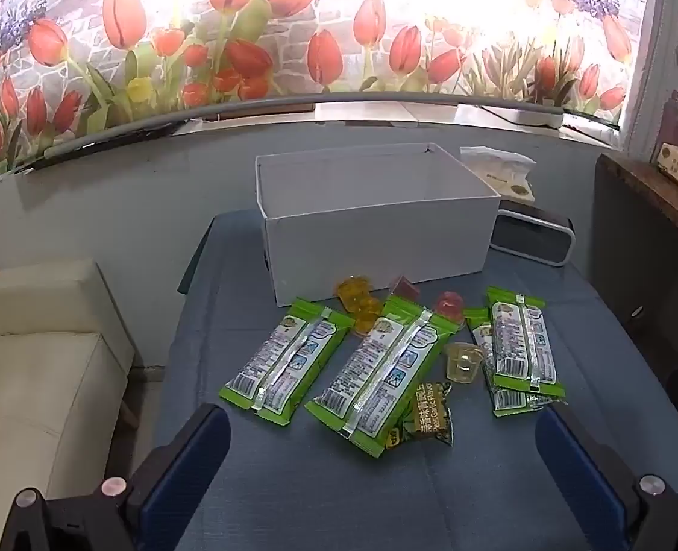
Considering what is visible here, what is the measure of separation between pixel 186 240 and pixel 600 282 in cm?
116.8

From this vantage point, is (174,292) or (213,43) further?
(174,292)

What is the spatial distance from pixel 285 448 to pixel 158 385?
0.94 meters

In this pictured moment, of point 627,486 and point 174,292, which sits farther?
point 174,292

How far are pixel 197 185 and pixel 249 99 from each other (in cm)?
21.2

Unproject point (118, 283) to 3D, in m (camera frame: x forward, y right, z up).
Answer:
(0.822, -0.563, -0.012)

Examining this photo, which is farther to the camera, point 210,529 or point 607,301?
point 607,301

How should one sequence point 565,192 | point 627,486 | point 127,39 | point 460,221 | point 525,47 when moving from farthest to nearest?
point 565,192, point 525,47, point 127,39, point 460,221, point 627,486

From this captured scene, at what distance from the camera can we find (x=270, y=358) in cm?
36.0

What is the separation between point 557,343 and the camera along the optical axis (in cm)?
38.1

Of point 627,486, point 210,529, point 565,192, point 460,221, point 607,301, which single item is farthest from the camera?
point 607,301

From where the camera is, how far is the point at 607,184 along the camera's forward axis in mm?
742

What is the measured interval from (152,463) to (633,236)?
3.955 ft

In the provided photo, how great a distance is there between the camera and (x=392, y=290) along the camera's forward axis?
42.2 centimetres

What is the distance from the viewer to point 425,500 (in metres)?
0.25

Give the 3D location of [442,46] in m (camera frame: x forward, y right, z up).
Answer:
(0.569, 0.174, 0.424)

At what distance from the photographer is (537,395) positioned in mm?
313

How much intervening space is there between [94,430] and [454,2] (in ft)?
3.72

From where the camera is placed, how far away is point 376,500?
10.18 inches

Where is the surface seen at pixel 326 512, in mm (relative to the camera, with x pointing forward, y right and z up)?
(251, -15, -187)

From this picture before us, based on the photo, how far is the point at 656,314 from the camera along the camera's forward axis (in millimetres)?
1097

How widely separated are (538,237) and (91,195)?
0.87m

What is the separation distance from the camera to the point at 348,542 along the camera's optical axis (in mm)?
230
